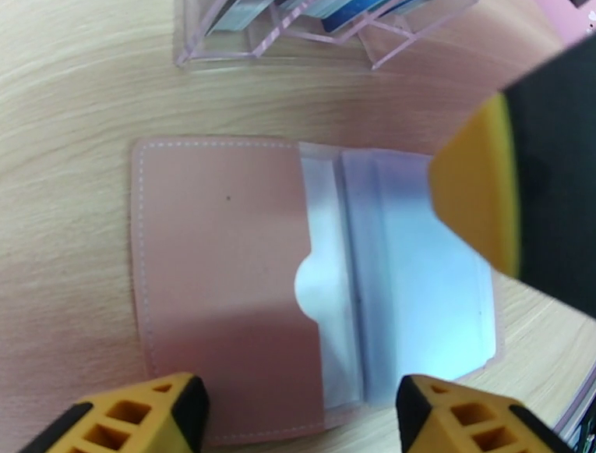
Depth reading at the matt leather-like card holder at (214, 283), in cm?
The matt leather-like card holder at (214, 283) has a depth from the camera of 10.4 centimetres.
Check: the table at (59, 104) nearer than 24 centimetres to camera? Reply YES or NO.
YES
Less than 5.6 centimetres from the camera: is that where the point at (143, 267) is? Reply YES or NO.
NO
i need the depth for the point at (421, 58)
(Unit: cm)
From the viewpoint of this photo, the point at (421, 58) is 16.2 centimetres away.
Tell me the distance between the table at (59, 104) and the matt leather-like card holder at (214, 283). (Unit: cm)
Straight-line distance, the table at (59, 104) to the matt leather-like card holder at (214, 283): 9.7 centimetres.
